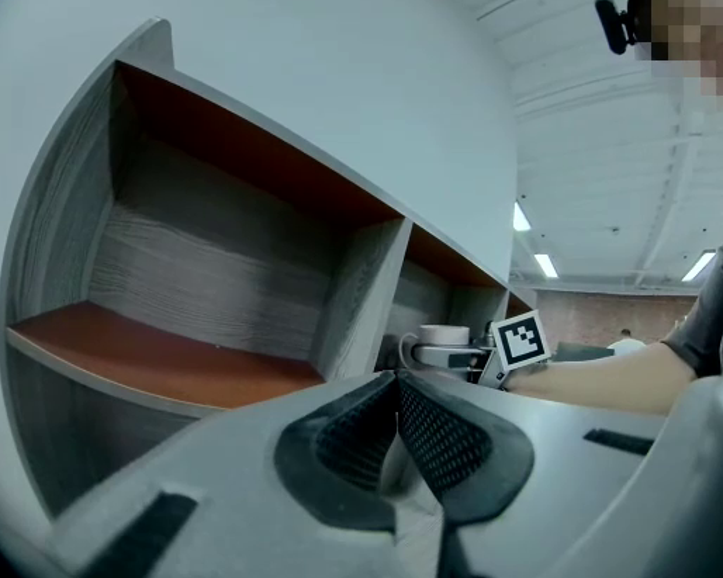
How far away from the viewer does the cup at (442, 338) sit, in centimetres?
29.9 cm, roughly.
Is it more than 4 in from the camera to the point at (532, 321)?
Yes
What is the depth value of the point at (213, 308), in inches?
The camera is 9.4 in from the point at (213, 308).
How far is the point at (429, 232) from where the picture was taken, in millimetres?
Maybe 234 mm.
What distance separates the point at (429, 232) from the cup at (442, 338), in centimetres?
Roughly 16.0 cm.
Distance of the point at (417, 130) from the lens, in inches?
It's 15.1 in away.
